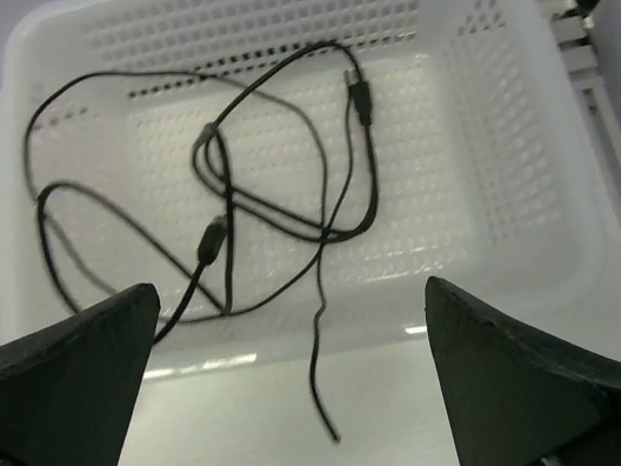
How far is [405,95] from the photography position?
387mm

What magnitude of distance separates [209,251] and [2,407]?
0.978 feet

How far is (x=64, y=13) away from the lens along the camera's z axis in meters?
0.313

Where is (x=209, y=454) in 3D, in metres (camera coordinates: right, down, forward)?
(-0.074, 0.163, 0.340)

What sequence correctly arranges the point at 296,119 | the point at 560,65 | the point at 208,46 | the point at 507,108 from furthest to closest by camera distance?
the point at 296,119 > the point at 208,46 > the point at 507,108 > the point at 560,65

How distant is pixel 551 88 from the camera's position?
270 mm

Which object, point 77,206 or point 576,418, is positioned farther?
point 77,206

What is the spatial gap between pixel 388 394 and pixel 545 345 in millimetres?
266

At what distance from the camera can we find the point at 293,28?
357 mm

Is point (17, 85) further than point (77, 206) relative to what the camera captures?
No

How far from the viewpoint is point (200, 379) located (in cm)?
35.4

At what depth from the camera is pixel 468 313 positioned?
111 mm

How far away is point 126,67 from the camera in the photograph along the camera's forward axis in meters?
0.366

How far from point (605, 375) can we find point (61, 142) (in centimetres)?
36.9

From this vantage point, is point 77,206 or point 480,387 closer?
point 480,387

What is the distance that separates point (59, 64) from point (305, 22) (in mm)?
185

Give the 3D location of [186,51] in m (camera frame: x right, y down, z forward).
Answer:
(-0.097, -0.143, 0.361)

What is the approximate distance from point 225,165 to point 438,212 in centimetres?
17.6

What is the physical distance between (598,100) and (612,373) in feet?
1.307

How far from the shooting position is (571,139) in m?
0.262

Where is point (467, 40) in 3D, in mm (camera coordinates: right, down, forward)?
(114, -140, 337)

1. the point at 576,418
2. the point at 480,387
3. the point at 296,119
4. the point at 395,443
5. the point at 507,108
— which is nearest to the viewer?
the point at 576,418

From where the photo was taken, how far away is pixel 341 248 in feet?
1.193
